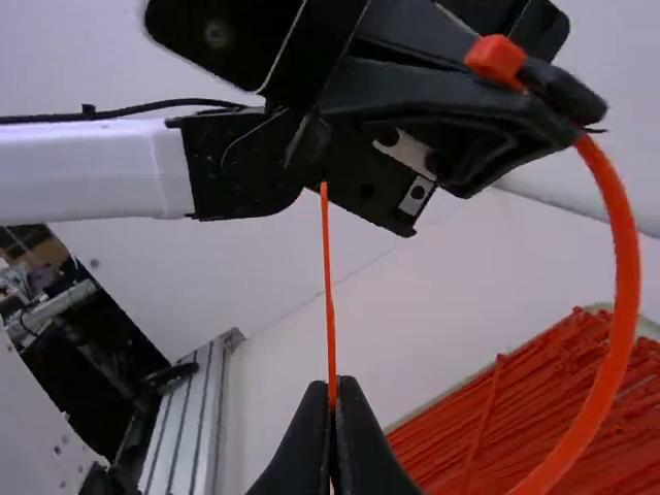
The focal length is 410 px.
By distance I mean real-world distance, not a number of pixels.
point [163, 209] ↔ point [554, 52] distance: 19.8 centimeters
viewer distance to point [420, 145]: 14.1 centimeters
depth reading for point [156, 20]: 11.2 centimeters
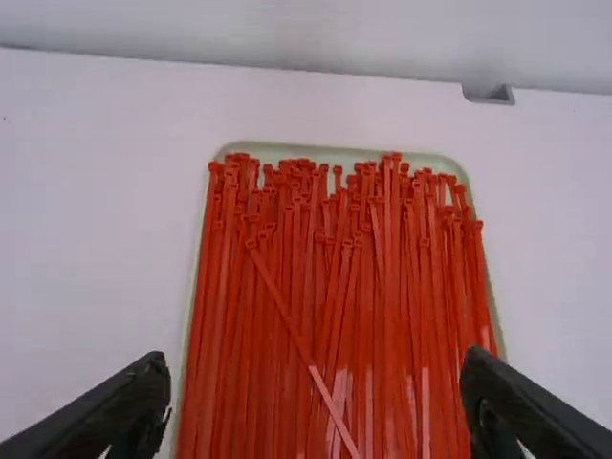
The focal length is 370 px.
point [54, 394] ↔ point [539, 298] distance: 40.9 centimeters
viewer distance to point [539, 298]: 34.4 centimeters
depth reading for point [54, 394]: 26.7 centimeters
